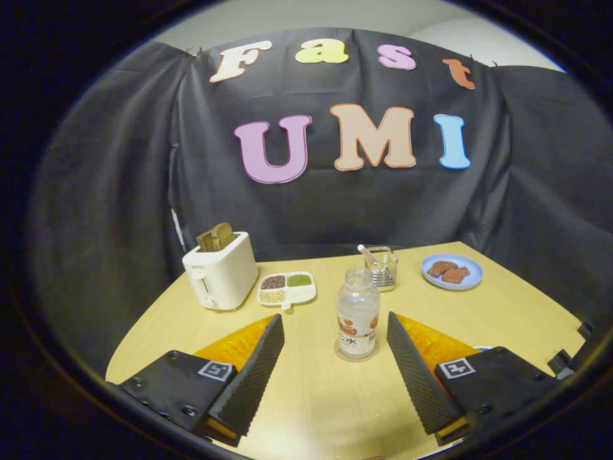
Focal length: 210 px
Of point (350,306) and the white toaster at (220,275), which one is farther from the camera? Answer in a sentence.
In this photo, of the white toaster at (220,275) and point (350,306), the more distant one is the white toaster at (220,275).

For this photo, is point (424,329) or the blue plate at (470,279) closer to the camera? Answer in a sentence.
Between point (424,329) and the blue plate at (470,279), the lens is nearest to point (424,329).

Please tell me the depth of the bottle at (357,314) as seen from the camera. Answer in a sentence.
The bottle at (357,314) lies at roughly 0.246m from the camera.

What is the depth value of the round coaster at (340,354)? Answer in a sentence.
The image puts the round coaster at (340,354) at a depth of 0.307m.

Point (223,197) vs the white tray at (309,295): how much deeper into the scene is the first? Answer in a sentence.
The extra depth of point (223,197) over the white tray at (309,295) is 0.309m.

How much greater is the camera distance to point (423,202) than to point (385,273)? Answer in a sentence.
Compared with point (385,273), point (423,202) is farther from the lens by 0.297m.

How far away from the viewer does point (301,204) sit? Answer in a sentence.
The distance between the camera and point (301,204) comes out to 0.819m.

